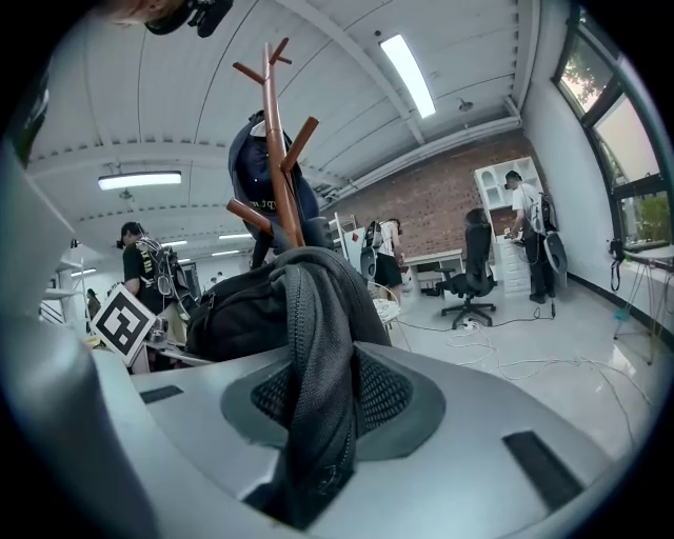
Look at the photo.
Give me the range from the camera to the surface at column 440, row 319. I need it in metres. 1.687 metres
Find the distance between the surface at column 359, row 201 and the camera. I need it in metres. 3.491 metres
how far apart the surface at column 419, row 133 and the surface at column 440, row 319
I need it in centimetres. 277.7 centimetres
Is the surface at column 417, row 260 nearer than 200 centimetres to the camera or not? no
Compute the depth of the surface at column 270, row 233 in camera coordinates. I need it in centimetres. 18.5 centimetres
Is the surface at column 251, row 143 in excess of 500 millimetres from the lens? no
